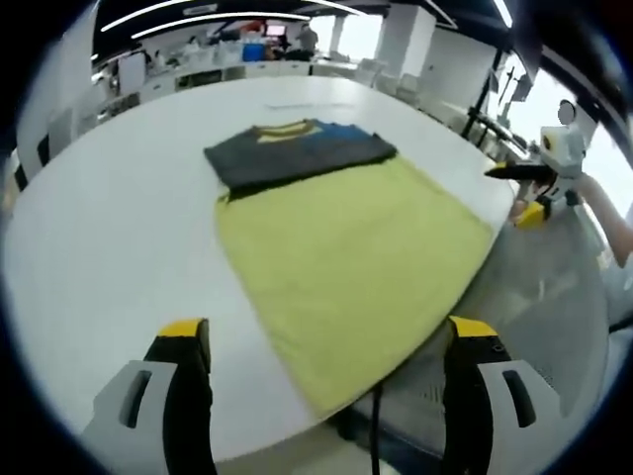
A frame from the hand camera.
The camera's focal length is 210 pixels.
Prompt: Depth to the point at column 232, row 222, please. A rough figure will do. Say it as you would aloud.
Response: Twenty-one centimetres

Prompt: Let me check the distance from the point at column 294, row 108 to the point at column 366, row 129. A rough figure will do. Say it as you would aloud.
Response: Twenty-one centimetres

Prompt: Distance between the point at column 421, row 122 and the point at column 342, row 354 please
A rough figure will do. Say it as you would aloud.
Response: Eighty-two centimetres

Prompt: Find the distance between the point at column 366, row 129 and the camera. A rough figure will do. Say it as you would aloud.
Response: Forty-six centimetres

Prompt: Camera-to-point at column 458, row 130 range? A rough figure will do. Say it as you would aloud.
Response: One hundred seventy-six centimetres

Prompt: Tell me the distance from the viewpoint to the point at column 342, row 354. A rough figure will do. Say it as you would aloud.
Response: Fourteen centimetres

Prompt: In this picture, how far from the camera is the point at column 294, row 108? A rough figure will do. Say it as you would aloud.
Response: Fifty centimetres

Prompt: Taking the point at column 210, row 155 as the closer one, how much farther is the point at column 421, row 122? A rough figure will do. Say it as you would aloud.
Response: Thirty-eight centimetres

